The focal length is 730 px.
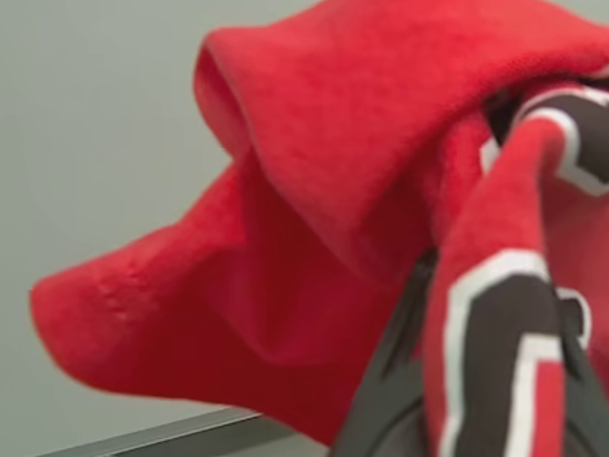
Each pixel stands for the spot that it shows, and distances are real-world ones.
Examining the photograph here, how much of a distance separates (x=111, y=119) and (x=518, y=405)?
526 mm

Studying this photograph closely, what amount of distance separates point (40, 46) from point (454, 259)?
500 mm

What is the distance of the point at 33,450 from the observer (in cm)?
66.7

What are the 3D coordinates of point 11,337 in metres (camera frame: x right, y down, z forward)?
(-0.220, 0.084, 0.612)

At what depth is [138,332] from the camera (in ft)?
0.389

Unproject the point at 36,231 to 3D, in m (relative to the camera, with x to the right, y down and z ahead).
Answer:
(-0.191, 0.002, 0.580)

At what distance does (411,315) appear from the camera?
0.087 m

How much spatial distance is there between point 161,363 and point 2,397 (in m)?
0.565

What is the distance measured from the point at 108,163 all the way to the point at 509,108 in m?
0.509

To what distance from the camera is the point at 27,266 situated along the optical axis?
0.591 meters

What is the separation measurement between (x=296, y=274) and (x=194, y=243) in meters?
0.016

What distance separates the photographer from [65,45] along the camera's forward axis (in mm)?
525

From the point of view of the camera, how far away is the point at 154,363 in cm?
12.3

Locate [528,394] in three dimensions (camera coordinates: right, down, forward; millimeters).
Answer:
(21, 15, 64)

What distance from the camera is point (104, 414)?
67.5cm

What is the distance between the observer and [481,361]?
66mm

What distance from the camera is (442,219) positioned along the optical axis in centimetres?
8.7
